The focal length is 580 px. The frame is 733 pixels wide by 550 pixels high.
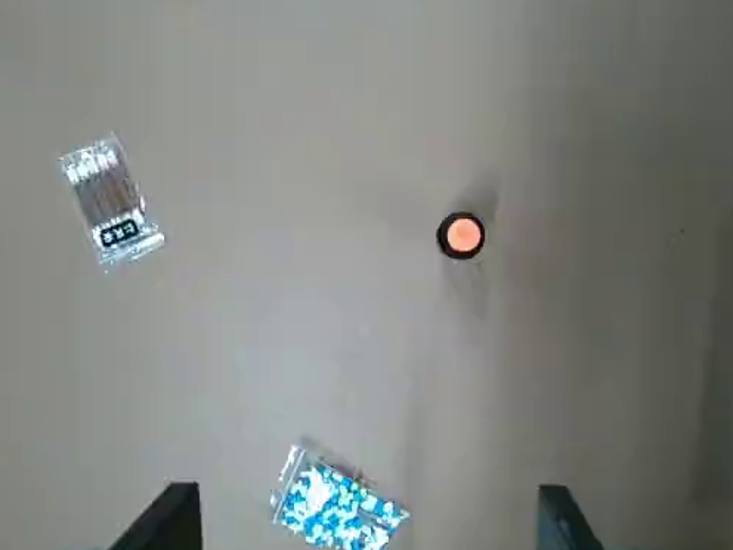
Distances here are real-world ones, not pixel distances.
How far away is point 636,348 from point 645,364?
0.066 feet

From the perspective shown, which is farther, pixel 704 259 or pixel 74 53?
pixel 74 53

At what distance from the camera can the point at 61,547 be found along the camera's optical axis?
2.148 feet

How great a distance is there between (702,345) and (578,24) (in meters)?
0.356

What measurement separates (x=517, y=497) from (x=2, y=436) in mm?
578

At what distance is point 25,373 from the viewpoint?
25.53 inches

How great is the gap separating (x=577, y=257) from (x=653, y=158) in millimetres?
127

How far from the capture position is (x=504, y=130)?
589 millimetres

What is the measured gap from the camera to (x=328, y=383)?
24.31 inches

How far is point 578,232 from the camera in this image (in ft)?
1.924

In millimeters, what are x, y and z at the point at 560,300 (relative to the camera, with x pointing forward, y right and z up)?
(591, 205, -27)

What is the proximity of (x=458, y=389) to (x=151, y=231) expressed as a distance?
369 mm

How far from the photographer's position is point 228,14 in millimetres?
611

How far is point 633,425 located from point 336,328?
0.335 m

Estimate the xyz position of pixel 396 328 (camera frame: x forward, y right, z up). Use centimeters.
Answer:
(60.8, 3.3, -5.8)

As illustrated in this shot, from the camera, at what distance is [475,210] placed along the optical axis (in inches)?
23.43

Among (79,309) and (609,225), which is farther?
(79,309)

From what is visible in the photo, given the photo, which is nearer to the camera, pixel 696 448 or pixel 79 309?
pixel 696 448

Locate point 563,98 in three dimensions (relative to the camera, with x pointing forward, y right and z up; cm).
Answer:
(58.2, 20.1, 18.0)

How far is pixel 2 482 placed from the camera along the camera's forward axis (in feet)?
2.156

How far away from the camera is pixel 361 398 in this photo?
2.018 ft
